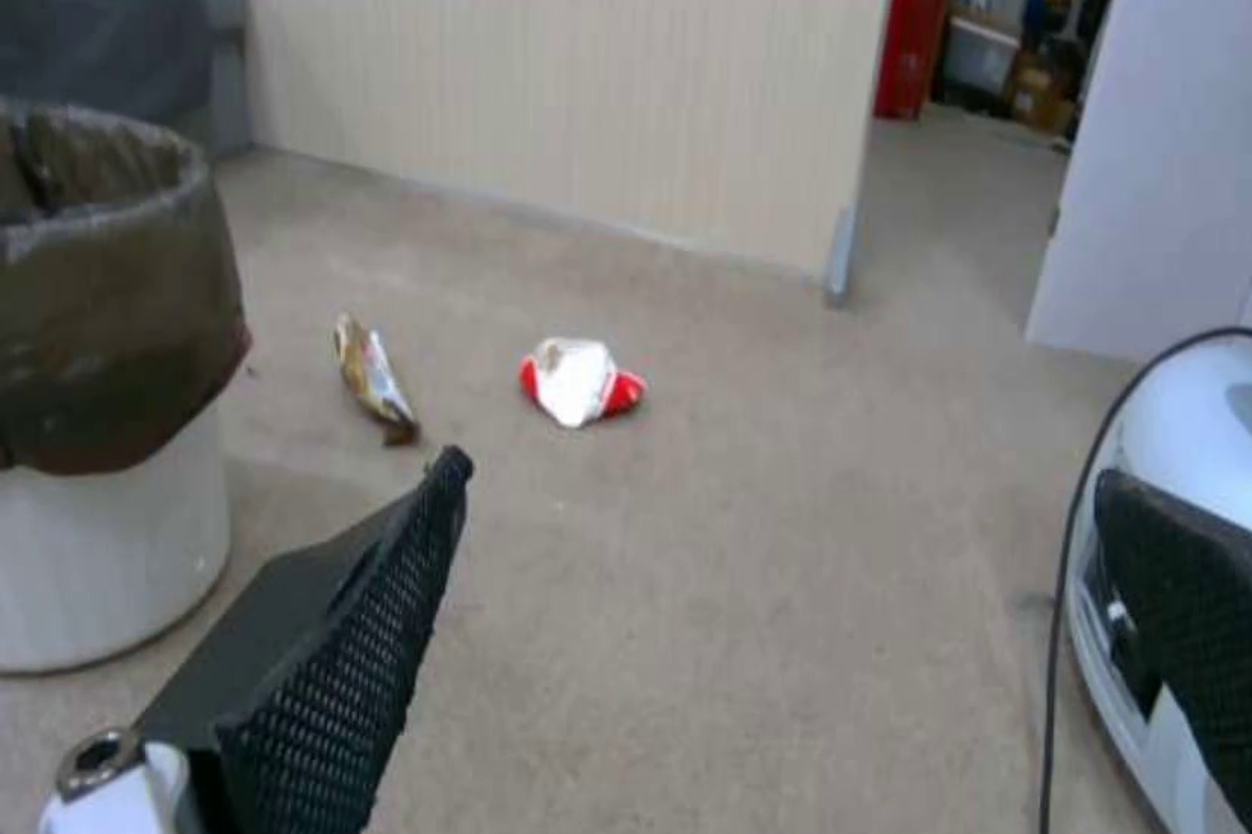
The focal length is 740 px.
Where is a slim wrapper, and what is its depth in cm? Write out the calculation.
Position in the image: (371, 376)
Endpoints: (343, 315), (399, 443)
Apparent size = sqrt((399 - 343)^2 + (443 - 315)^2) = 140 px
Actual size: about 16.8 cm
Distance = focal length * actual size / apparent size = 740 * 16.8 / 140 = 88.8 cm
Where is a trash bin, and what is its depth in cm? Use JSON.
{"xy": [91, 413], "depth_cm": 48.5}
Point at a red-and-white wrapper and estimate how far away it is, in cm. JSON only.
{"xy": [580, 380], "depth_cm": 94.6}
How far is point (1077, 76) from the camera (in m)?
4.050
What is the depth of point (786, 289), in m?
1.450
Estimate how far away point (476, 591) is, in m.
0.691
